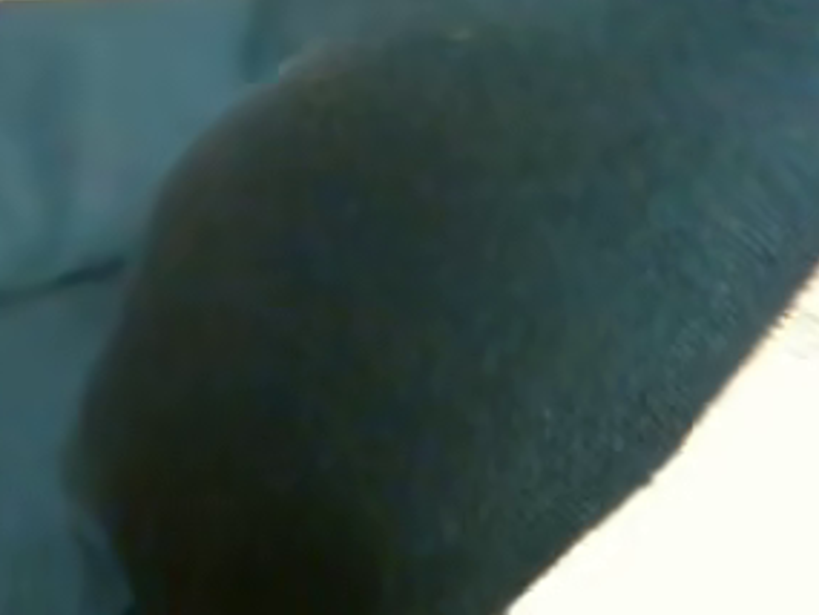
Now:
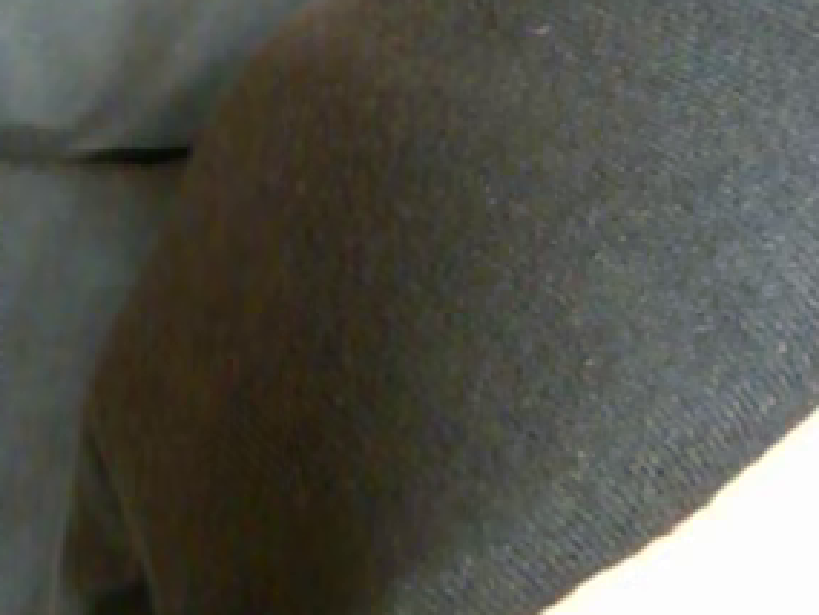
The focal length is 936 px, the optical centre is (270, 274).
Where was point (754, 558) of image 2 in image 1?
out of view
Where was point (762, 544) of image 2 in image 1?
out of view
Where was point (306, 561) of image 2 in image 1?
on the gripper
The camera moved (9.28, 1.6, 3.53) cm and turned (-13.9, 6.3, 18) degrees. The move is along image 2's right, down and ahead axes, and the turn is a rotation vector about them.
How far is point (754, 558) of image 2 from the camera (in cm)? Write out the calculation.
In image 1: out of view, so can't triangulate
Depth by eye: about 26.2 cm
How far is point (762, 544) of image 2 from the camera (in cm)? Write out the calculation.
In image 1: out of view, so can't triangulate
Depth by eye: about 26.2 cm
